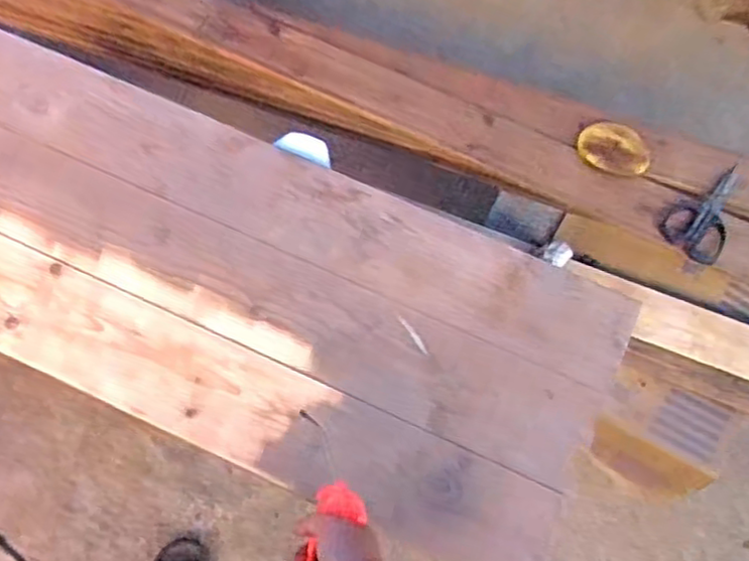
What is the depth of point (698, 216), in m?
0.888
